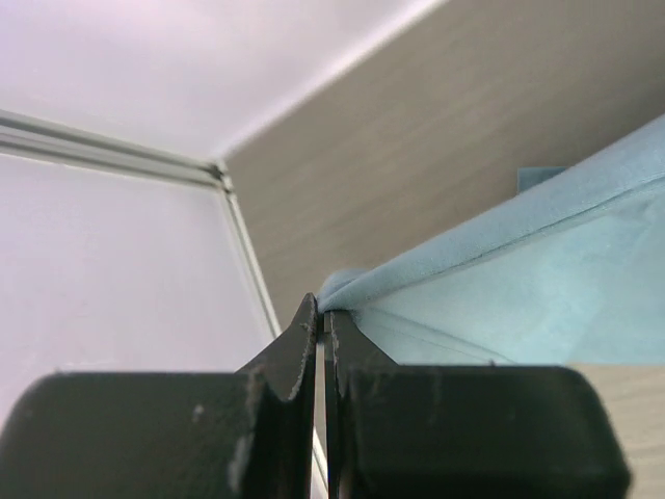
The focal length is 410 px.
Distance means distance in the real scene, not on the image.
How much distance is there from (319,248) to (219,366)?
19.0 centimetres

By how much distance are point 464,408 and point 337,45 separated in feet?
1.65

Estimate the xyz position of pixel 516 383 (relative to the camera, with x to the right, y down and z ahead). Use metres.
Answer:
(0.015, 0.011, 0.034)

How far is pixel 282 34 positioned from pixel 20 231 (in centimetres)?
31.9

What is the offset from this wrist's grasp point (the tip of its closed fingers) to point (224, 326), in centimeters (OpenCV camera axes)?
(-13.9, 8.0, 38.5)

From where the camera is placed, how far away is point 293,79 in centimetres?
49.8

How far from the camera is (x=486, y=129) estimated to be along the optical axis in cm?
40.9

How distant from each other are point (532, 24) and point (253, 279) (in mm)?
444

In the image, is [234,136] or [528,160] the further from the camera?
[234,136]

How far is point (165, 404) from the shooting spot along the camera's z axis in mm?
32

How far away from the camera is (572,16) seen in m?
0.37

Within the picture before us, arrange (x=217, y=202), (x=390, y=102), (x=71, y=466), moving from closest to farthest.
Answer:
(x=71, y=466) → (x=390, y=102) → (x=217, y=202)

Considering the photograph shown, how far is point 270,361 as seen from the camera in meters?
0.09

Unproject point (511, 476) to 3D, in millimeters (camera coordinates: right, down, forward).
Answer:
(13, 16, 29)

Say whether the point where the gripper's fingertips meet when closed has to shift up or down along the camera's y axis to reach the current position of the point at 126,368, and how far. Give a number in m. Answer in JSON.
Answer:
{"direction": "down", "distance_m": 0.098}

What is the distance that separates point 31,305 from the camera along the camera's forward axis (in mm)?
357

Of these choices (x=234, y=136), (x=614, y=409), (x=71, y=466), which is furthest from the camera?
(x=234, y=136)

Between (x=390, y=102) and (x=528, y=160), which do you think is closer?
(x=528, y=160)

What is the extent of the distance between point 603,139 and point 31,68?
51.1 centimetres

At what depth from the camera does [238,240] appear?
59.7 centimetres

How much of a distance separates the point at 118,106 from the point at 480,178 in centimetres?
39.1

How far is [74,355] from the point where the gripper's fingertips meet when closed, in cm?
33.0

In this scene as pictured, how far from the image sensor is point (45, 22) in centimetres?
32.2

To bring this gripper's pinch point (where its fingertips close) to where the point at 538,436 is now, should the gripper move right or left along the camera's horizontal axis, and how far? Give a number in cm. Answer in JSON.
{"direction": "right", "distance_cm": 1.9}

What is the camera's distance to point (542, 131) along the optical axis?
0.38 meters

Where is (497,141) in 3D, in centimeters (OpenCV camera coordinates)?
(16.3, -10.9, 40.4)
